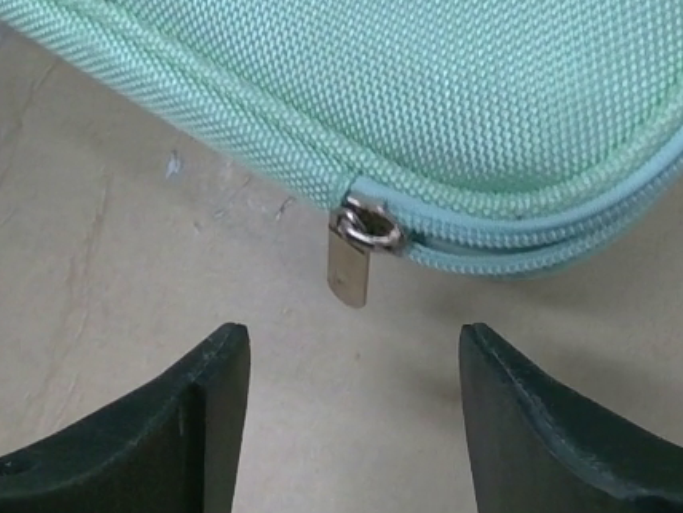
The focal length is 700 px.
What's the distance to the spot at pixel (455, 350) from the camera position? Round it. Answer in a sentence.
From where the picture was taken, the spot at pixel (455, 350) is about 21cm away.
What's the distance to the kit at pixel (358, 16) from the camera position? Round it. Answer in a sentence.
From where the picture was taken, the kit at pixel (358, 16) is about 11cm away.
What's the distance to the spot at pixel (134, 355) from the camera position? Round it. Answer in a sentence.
From where the picture was taken, the spot at pixel (134, 355) is about 23cm away.
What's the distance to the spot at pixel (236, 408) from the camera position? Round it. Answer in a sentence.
From where the picture was taken, the spot at pixel (236, 408) is about 13cm away.
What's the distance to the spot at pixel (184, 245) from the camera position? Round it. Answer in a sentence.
From where the picture was taken, the spot at pixel (184, 245) is about 23cm away.
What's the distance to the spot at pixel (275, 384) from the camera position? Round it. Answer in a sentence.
From where the picture was taken, the spot at pixel (275, 384) is about 22cm away.
